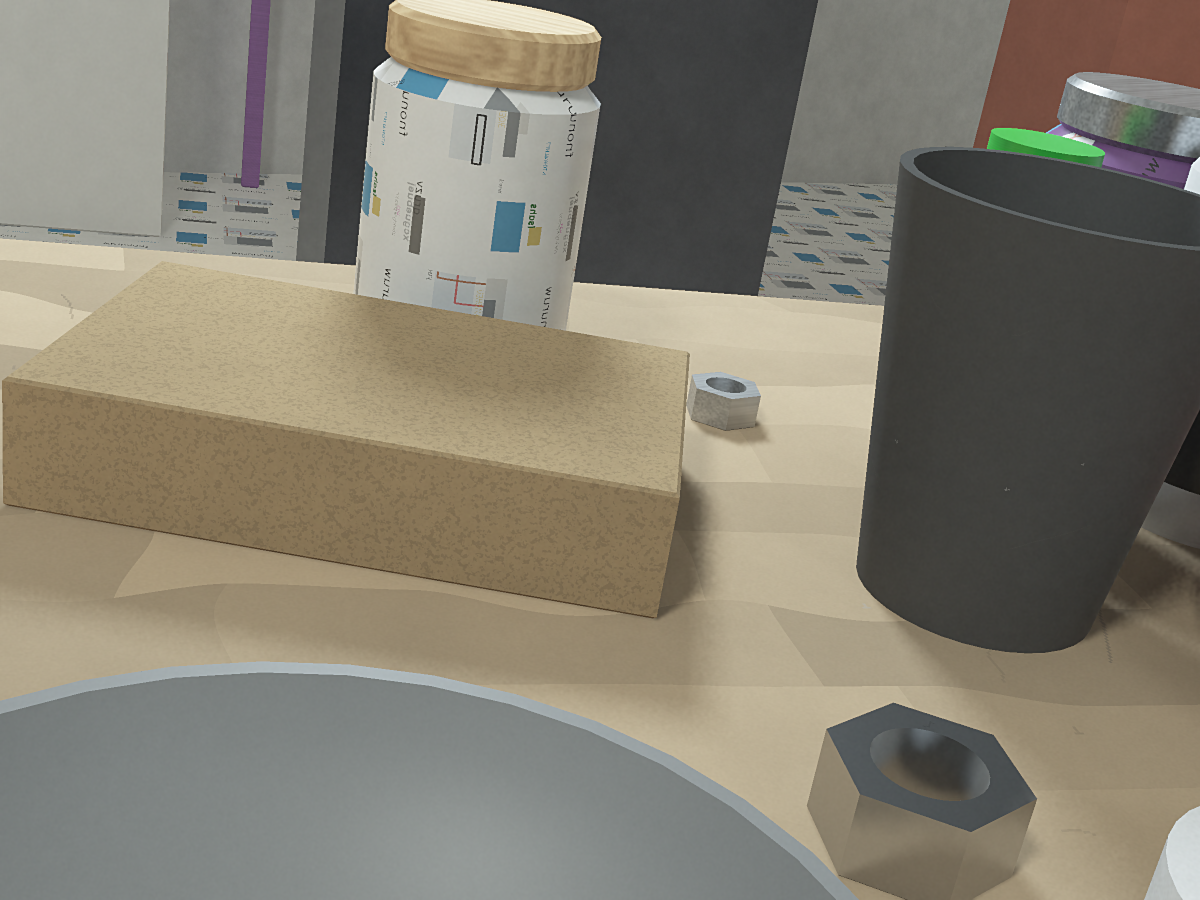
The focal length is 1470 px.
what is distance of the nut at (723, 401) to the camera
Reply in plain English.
The depth is 16.8 in.
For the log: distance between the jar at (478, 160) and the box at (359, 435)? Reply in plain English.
Somewhere around 4.3 in.
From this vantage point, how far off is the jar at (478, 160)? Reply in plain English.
The camera is 15.3 in from the jar at (478, 160).
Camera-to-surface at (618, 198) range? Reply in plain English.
It's 55.8 in away.
